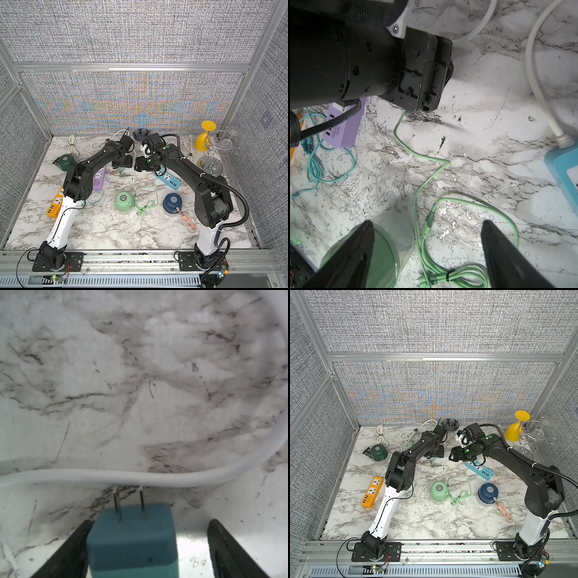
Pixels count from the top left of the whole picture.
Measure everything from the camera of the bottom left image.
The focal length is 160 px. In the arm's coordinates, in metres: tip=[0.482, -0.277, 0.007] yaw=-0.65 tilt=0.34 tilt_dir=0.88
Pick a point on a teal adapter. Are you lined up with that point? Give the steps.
Teal adapter: at (132, 542)
Where the gripper would land: (147, 528)
Offset right in the picture ≈ -0.006 m
Offset up in the picture ≈ 0.014 m, after correcting for the viewing angle (in raw pixels, the point is below the landing spot)
Picture right, in the arm's axes = (cos(yaw), sin(yaw)) = (cos(-0.65), sin(-0.65)) = (0.796, -0.605)
Picture up, in the arm's axes = (-sin(yaw), cos(yaw)) = (0.605, 0.796)
Move = offset right * picture right + offset up * picture up = -0.006 * (0.796, -0.605) + 0.014 * (0.605, 0.796) = (0.004, 0.015) m
New position = tip + move = (0.482, -0.277) + (0.004, 0.015) = (0.486, -0.262) m
Length of the move = sqrt(0.004^2 + 0.015^2) = 0.016 m
Lined up (within 0.02 m)? 0.016 < 0.02, so yes
